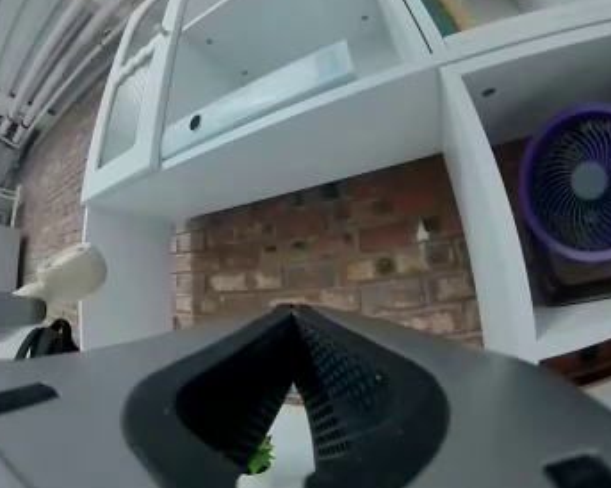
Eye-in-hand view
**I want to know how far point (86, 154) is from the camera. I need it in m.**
Depth: 1.295 m.

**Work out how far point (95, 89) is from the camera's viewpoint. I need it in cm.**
That's 143.3 cm.

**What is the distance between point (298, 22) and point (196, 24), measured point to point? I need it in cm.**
Somewhere around 21.8 cm.

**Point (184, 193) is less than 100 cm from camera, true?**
yes

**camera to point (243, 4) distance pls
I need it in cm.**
Roughly 37.6 cm.

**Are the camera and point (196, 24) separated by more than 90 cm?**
no

